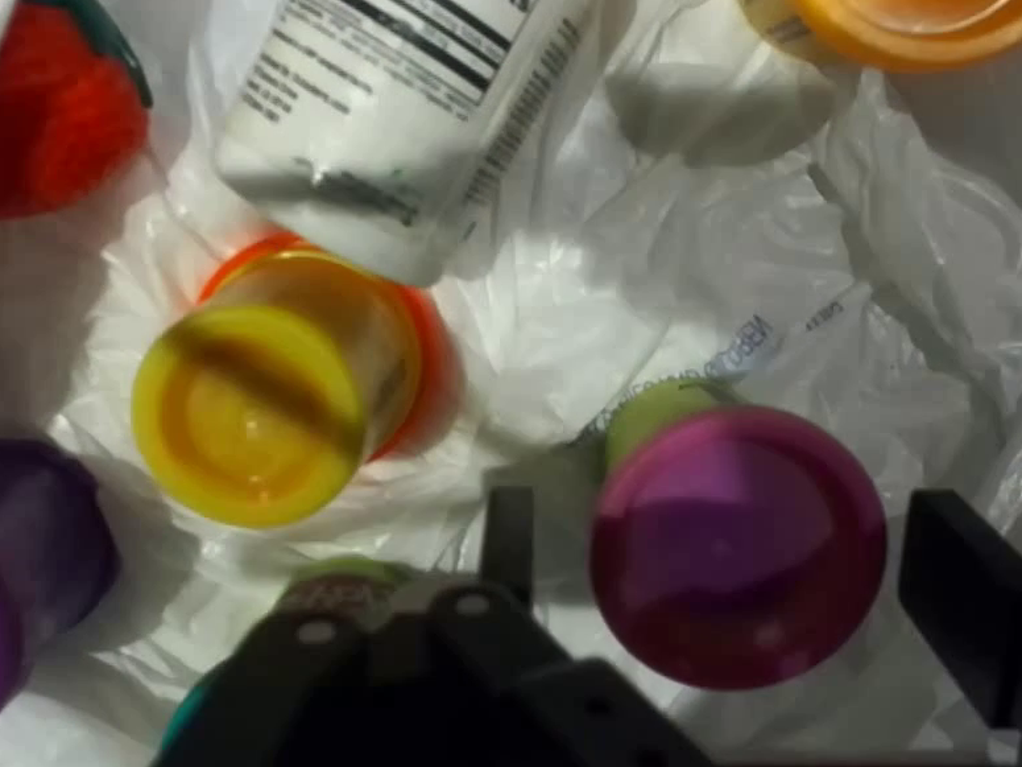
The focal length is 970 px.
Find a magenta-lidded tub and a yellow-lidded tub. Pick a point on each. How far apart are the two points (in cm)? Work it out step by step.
Magenta-lidded tub: at (739, 543), depth ≈ 16.8 cm
Yellow-lidded tub: at (249, 415), depth ≈ 15.5 cm
Gap across the image ≈ 8.4 cm
Depth gap = 16.8 − 15.5 = 1.3 cm
Straight-line distance = √(gap across the image² + depth gap²) = √(8.4² + 1.3²) = 8.5 cm
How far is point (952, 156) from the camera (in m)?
0.20
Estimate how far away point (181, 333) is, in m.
0.15
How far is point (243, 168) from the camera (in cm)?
15.6
